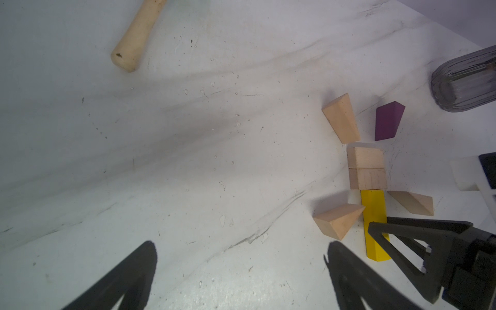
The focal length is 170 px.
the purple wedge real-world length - 57 millimetres.
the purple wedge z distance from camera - 277 millimetres.
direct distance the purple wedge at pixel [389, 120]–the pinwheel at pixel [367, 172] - 93 millimetres.
